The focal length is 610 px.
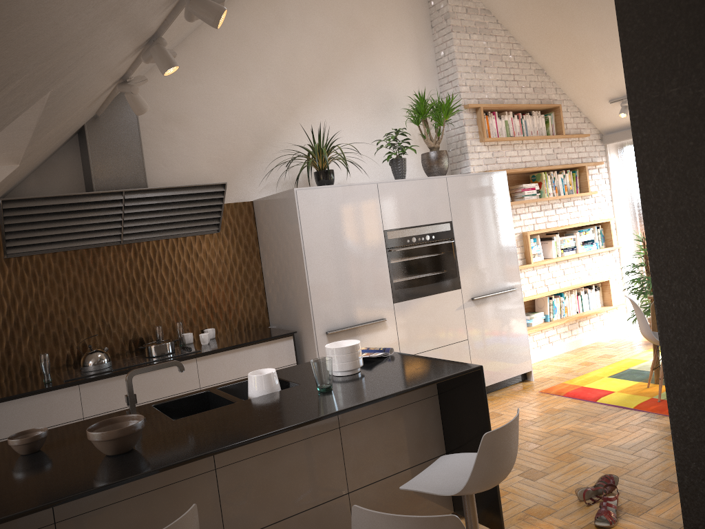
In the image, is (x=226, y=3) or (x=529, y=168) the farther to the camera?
(x=529, y=168)

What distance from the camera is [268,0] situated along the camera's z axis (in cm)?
540

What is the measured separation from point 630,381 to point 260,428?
405 centimetres

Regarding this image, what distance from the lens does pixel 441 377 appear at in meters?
2.73

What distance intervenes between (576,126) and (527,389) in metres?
3.28

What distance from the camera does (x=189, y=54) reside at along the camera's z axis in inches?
196

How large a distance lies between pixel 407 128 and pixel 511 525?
3.95 metres

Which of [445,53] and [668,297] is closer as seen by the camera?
[668,297]

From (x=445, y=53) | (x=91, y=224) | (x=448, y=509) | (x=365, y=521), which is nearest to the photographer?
(x=365, y=521)

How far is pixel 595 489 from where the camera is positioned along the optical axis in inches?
129

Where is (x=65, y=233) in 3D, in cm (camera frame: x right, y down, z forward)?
(-200, -4, 425)

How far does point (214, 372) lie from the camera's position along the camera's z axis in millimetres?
4306

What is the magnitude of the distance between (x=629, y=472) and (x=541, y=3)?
4487 millimetres

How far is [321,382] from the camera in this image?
2.76m

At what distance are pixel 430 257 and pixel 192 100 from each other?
2364mm

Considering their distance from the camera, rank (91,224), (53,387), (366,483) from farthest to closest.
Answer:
(91,224) → (53,387) → (366,483)

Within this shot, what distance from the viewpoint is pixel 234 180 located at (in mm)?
5116

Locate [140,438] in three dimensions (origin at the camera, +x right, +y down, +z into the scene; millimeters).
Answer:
(-843, 795, 2429)

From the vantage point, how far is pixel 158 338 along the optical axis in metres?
4.58

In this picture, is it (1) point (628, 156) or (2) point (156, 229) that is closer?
(2) point (156, 229)

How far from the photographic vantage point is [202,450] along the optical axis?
7.15 feet

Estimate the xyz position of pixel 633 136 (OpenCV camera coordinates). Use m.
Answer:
(0.25, -0.09, 0.55)

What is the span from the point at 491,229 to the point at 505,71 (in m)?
1.98
